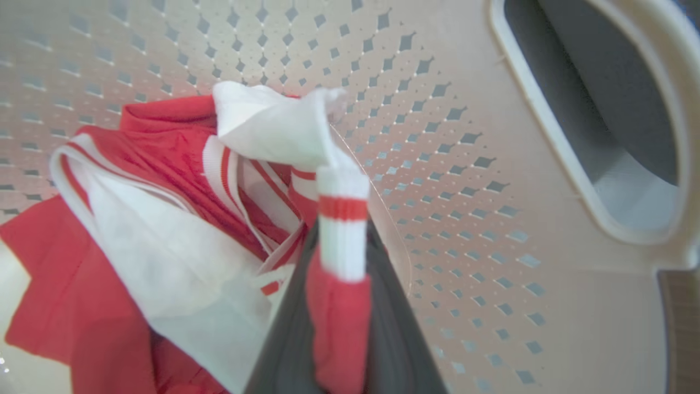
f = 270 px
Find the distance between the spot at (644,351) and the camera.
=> 84 millimeters
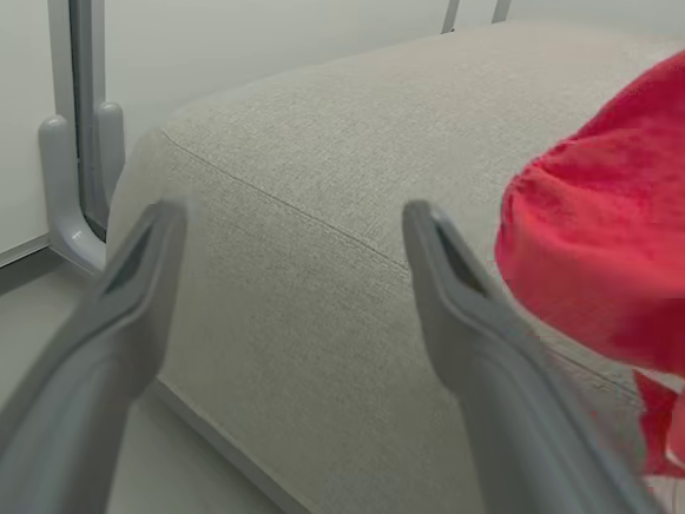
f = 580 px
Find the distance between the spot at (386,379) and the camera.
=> 356 millimeters
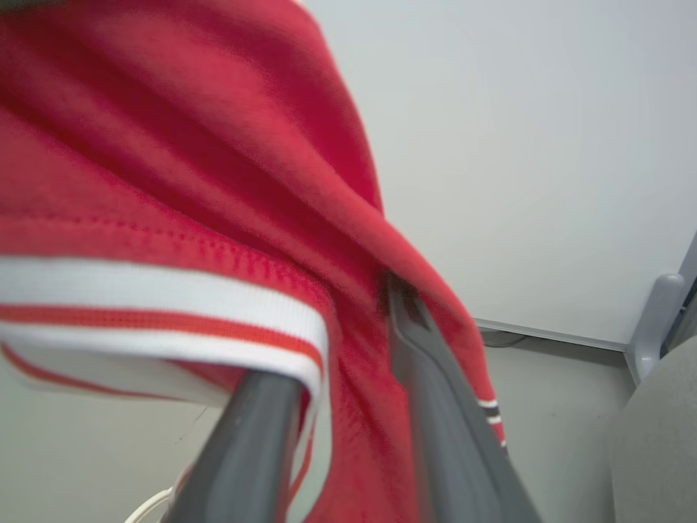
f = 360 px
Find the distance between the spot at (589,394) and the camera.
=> 635 millimeters
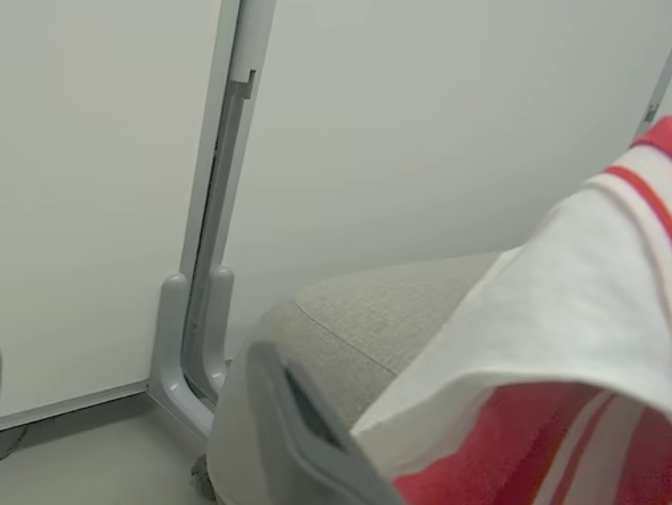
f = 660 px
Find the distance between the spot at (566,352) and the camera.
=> 146 millimeters
